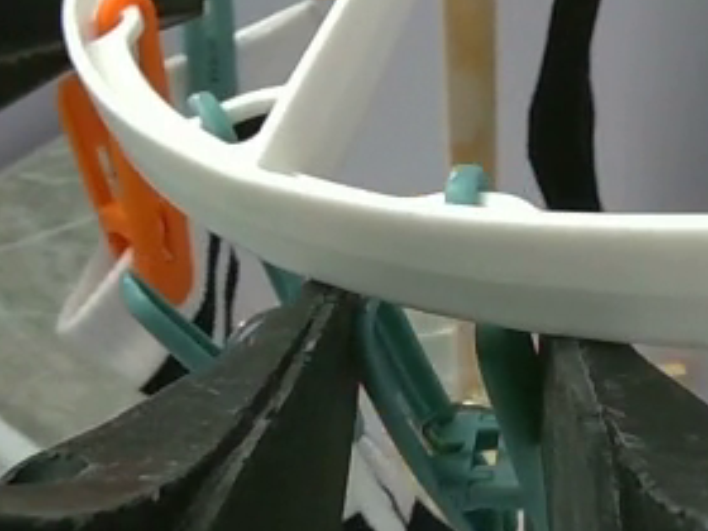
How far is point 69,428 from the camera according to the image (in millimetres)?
678

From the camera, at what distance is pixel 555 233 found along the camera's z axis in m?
0.11

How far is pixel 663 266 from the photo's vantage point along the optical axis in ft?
0.36

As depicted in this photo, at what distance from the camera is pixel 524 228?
0.376ft

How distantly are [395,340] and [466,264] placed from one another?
0.01 m

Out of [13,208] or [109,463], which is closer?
[109,463]

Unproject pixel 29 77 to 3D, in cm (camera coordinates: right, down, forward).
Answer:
(-7.6, -4.5, 24.3)

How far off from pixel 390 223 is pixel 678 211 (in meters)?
0.45

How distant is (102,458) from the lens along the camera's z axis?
8.3 centimetres

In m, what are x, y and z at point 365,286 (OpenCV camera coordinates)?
(0.002, 0.003, 0.135)

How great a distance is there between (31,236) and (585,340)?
0.75 m

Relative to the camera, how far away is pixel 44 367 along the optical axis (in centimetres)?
71.6

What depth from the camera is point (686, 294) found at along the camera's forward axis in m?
0.11

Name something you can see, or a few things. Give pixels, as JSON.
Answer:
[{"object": "teal clip", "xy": [469, 426]}]

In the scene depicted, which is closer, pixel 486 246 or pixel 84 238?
pixel 486 246

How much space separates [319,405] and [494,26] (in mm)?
330

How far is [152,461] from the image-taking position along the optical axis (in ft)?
0.27

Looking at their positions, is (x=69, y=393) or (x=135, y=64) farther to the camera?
(x=69, y=393)
